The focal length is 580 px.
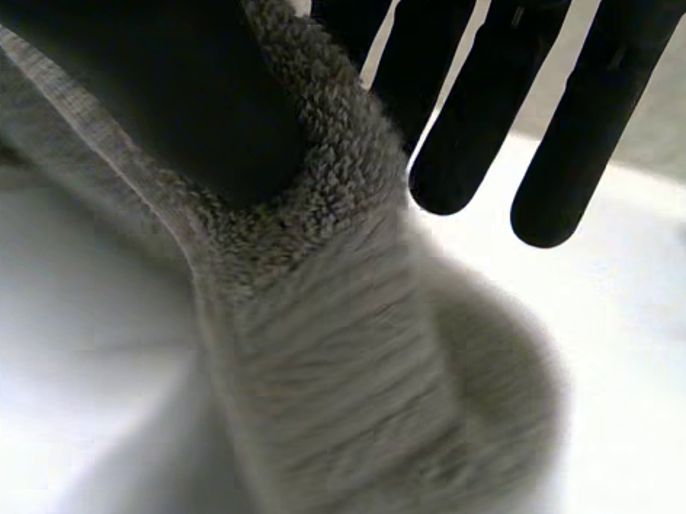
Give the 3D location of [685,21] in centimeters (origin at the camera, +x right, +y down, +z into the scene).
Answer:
(32.7, -22.6, 51.9)

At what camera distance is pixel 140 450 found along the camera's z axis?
13.3 centimetres

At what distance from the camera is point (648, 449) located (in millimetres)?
173

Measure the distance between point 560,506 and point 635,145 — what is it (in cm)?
52.8

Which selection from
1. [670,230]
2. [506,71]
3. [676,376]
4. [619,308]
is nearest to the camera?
[506,71]

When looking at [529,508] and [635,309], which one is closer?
[529,508]

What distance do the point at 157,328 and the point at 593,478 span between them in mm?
131

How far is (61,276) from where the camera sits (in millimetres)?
184

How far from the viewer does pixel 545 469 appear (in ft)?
0.514

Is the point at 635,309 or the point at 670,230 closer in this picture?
the point at 635,309

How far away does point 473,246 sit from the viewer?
0.283 metres

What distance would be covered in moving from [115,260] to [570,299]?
0.189 metres

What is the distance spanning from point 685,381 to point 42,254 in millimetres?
235

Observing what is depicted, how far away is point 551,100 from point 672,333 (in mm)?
391

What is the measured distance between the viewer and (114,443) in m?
0.133

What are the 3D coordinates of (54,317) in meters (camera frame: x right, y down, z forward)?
(-0.082, 0.017, 0.167)

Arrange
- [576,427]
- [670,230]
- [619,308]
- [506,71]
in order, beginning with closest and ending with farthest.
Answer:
[506,71] → [576,427] → [619,308] → [670,230]

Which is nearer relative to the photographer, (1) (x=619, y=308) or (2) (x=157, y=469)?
(2) (x=157, y=469)

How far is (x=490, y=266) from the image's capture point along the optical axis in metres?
0.265

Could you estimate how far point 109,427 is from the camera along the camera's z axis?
13.7 cm

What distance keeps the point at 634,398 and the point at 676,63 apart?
47.3cm

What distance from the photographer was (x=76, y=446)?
13.1 centimetres

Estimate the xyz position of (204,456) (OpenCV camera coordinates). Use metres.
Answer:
(-0.032, 0.046, 0.135)
